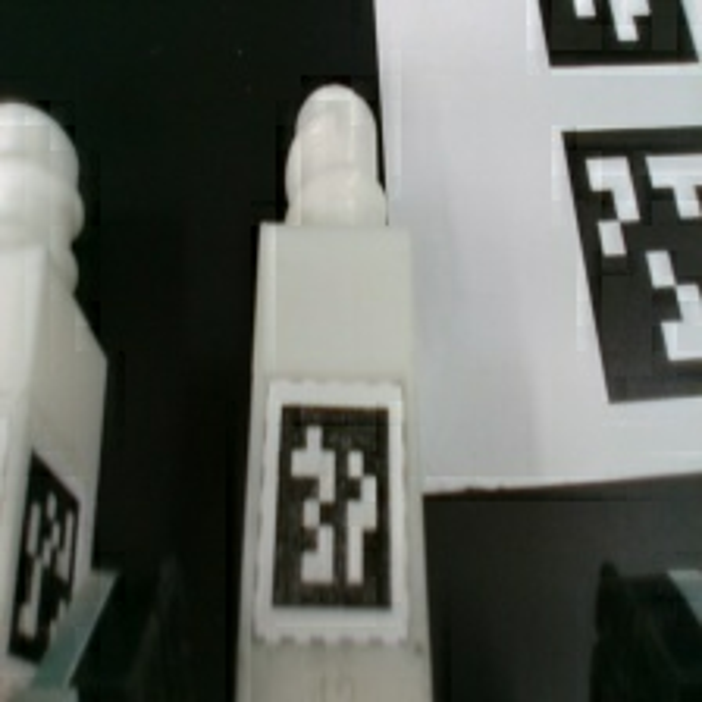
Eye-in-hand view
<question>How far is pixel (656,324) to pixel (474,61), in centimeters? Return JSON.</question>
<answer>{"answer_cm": 6.6}</answer>
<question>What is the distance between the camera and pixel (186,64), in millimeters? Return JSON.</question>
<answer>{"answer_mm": 147}</answer>
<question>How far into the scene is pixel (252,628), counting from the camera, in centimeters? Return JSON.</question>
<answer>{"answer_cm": 7.9}</answer>
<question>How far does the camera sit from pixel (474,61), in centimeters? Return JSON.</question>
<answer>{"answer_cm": 15.1}</answer>
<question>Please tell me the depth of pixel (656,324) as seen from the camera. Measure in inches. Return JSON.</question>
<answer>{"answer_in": 5.1}</answer>
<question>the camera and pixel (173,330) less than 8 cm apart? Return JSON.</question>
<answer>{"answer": false}</answer>
